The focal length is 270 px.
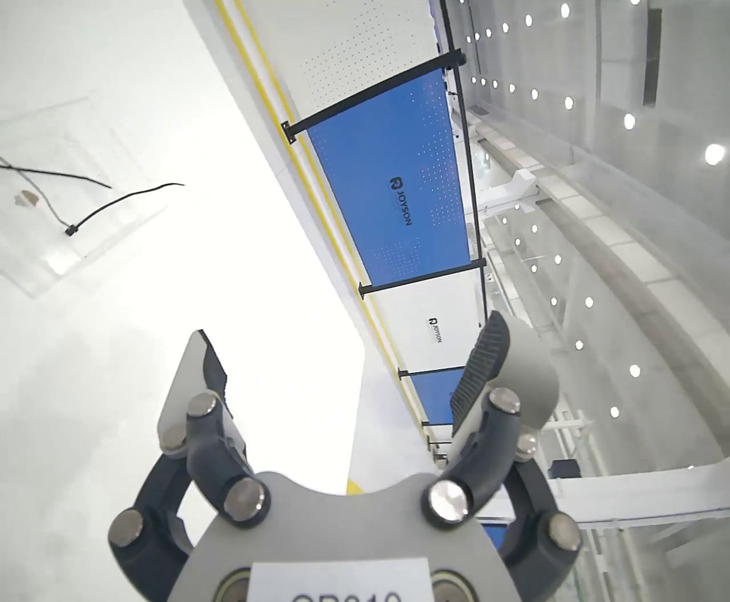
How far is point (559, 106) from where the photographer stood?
3.319 m

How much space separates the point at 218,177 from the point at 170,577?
0.402m

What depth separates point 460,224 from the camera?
6.708ft

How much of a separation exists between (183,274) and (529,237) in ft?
19.285

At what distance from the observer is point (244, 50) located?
4.892ft

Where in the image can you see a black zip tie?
(122, 198)

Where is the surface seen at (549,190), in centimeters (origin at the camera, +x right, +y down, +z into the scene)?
(286.0, -177.8, 375.4)

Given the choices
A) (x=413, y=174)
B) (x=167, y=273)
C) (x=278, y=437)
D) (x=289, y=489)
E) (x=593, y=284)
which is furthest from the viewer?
(x=593, y=284)

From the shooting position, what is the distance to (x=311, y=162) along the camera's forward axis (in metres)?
1.998

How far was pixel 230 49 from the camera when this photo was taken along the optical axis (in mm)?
1380

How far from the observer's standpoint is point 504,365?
0.086 meters

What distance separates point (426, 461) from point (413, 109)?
4.152 metres

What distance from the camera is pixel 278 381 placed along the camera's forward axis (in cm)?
39.3

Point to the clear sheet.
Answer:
[114, 240]

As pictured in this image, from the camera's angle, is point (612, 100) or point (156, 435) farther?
point (612, 100)

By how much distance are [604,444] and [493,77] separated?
6.320 m

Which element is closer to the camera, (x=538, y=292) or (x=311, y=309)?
(x=311, y=309)

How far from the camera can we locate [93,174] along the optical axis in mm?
214

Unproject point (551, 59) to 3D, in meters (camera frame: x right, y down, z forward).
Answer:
(2.588, -3.330, 3.098)
